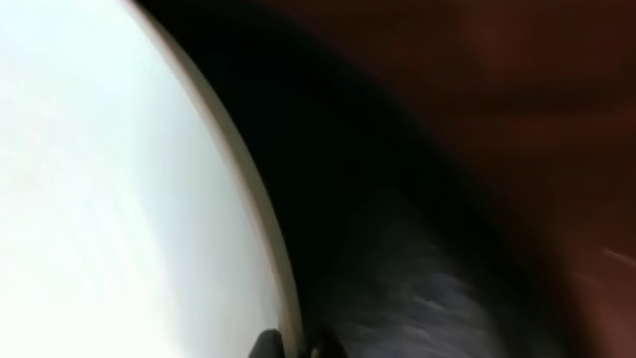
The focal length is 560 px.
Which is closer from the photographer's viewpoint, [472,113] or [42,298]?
[42,298]

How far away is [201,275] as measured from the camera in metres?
0.12

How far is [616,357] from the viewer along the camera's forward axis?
0.487 feet

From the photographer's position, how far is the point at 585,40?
0.15 m

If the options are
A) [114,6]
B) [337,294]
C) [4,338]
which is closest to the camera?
[114,6]

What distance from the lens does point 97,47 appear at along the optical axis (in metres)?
0.12

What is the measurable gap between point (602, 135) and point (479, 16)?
46 millimetres

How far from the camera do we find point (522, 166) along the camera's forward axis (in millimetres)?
156

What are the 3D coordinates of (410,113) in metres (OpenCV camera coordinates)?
(0.026, -0.019, 0.163)

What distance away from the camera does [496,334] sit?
0.15 m

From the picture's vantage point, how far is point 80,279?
13.0cm

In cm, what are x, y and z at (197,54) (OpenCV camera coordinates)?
(-3.9, -4.1, 18.0)

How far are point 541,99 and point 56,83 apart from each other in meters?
0.12

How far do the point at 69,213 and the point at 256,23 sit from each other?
7.9 centimetres

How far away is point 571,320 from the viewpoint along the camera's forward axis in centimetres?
15.1

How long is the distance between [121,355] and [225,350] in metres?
0.03

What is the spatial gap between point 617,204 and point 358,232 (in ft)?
0.22

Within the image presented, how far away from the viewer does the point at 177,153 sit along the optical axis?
0.389 ft

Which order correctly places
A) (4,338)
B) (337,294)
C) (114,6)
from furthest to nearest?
(337,294)
(4,338)
(114,6)

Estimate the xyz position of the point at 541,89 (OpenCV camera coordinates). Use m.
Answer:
(0.060, -0.024, 0.155)

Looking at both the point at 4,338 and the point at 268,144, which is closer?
the point at 4,338

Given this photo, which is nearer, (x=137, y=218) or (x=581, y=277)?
(x=137, y=218)

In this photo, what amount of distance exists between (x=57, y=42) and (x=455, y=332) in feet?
0.41
